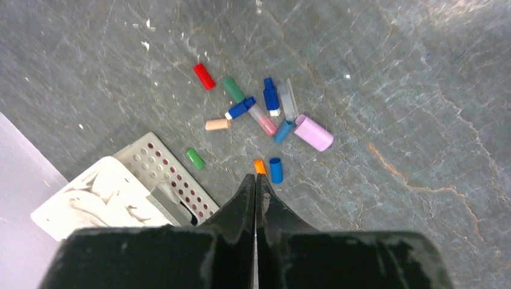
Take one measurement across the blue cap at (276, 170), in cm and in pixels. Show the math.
True size: about 3.5 cm
Edge pixels: (275, 157), (277, 183)
Size in the image = sqrt((277 - 275)^2 + (183 - 157)^2) = 26 px
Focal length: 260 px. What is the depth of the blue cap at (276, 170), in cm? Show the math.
Depth = focal length * true size / size in the image = 260 * 3.5 / 26 = 35.0 cm
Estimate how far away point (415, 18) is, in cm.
21.6
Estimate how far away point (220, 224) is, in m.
0.078
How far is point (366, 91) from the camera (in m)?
0.257
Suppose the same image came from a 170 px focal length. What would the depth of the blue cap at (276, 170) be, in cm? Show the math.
Depth = focal length * true size / size in the image = 170 * 3.5 / 26 = 22.9 cm
